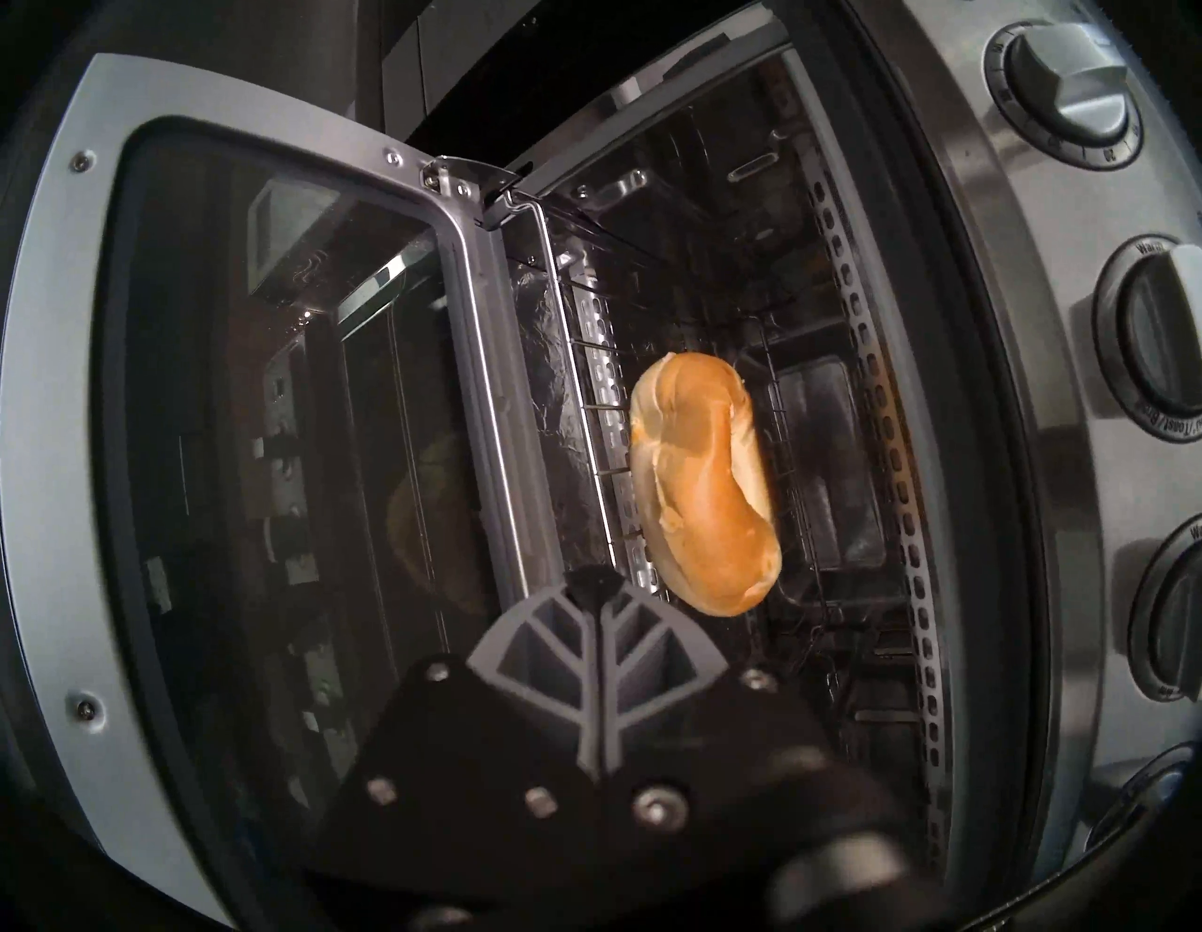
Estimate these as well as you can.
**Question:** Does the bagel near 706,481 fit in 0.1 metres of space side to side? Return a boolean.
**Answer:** True

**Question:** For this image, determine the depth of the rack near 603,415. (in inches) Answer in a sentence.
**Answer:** The distance from the camera to the rack near 603,415 is 10.9 inches.

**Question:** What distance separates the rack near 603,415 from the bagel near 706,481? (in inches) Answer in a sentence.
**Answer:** The rack near 603,415 and the bagel near 706,481 are 5.2 inches apart.

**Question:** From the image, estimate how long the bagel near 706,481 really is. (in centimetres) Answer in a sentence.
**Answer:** Based on the photo, the length of the bagel near 706,481 is estimated at 10.7 centimetres.

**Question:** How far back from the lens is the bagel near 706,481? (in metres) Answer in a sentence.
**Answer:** From the viewpoint of this photo, the bagel near 706,481 is 0.154 metres away.

